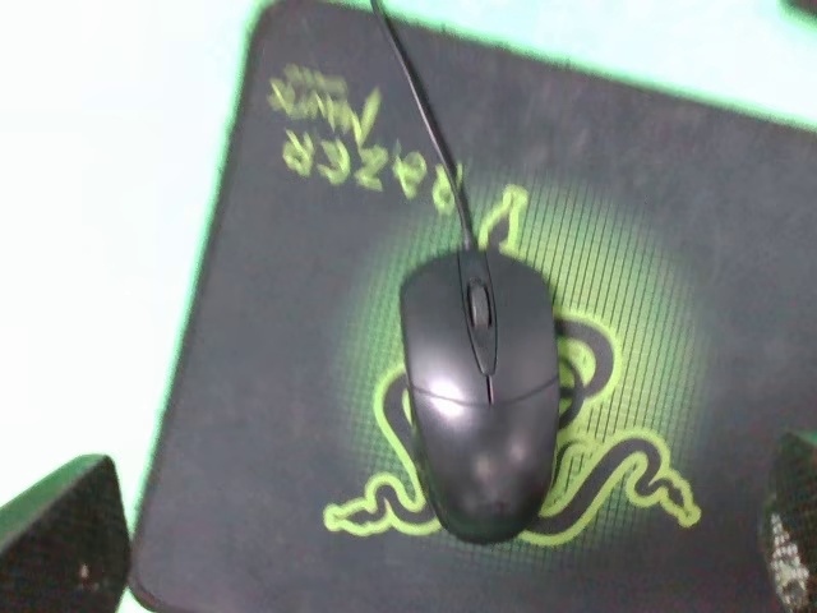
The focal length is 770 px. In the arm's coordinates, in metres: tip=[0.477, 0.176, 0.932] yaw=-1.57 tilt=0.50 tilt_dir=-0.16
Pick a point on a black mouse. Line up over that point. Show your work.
Black mouse: pixel (475, 305)
Going straight down, the gripper lands at: (380, 427)
Gap right in the picture ~ 0.035 m
Gap up in the picture ~ 0.047 m
Picture right, in the arm's axes = (cos(yaw), sin(yaw)) = (cos(-1.57), sin(-1.57)) = (0.001, -1.000)
Picture up, in the arm's axes = (-sin(yaw), cos(yaw)) = (1.000, 0.001)
Move = gap right * picture right + gap up * picture up = 0.035 * (0.001, -1.000) + 0.047 * (1.000, 0.001) = (0.047, -0.035) m
Goal = tip + move = (0.477, 0.176) + (0.047, -0.035) = (0.524, 0.141) m
Distance to move = sqrt(0.047**2 + (-0.035)**2) = 0.059 m
Lined up before moving (within 0.02 m)? 0.059 >= 0.02, so no
